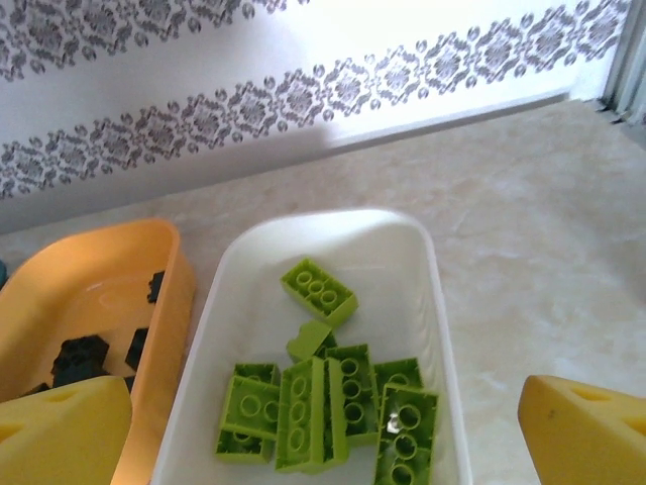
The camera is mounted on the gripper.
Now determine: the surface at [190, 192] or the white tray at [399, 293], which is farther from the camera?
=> The surface at [190, 192], by depth.
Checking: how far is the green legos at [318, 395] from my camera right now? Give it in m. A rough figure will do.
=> Somewhere near 0.24 m.
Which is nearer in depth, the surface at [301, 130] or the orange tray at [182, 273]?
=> The orange tray at [182, 273] is nearer the lens.
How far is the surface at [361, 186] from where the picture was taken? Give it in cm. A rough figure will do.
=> Somewhere near 45 cm.
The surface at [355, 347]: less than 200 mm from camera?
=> No.
